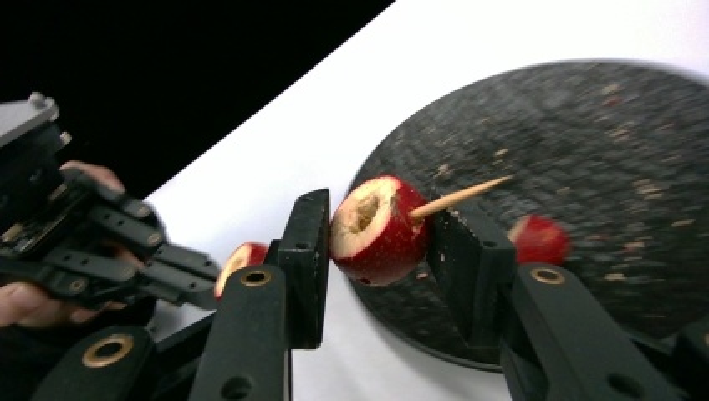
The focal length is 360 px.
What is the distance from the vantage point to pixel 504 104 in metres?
0.250

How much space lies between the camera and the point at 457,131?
259mm

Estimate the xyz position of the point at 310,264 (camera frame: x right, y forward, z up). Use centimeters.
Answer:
(-0.9, 7.3, -1.3)

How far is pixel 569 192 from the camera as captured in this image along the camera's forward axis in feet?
0.615

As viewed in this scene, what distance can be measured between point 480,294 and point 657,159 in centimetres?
16.0

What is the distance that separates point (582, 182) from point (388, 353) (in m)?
0.134

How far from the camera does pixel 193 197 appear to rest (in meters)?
0.453

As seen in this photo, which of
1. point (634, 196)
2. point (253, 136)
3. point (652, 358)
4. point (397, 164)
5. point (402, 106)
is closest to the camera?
point (652, 358)

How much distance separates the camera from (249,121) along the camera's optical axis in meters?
0.546

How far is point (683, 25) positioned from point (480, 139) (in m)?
0.153

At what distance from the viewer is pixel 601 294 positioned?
146mm

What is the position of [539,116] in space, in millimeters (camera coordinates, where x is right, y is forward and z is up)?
(118, 230, 54)

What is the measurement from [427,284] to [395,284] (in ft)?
0.056

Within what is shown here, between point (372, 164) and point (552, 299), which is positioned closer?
point (552, 299)

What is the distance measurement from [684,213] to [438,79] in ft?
0.791

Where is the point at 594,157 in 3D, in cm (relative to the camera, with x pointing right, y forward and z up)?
(12.9, 19.3, 2.3)

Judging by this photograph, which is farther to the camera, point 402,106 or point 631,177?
point 402,106

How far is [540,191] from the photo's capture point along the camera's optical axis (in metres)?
0.197

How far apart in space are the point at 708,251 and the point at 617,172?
0.180 feet

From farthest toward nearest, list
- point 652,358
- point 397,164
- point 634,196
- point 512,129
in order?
point 397,164, point 512,129, point 634,196, point 652,358

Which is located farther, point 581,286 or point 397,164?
point 397,164

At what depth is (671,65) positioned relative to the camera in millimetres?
223

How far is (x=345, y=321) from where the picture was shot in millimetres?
215
